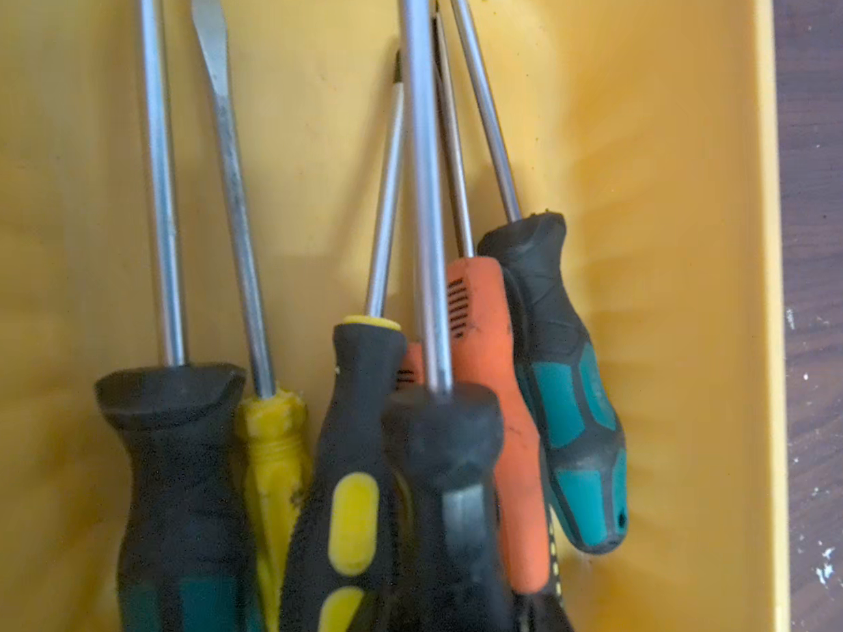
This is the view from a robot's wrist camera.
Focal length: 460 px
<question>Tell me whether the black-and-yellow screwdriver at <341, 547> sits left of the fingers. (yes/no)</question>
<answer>Yes</answer>
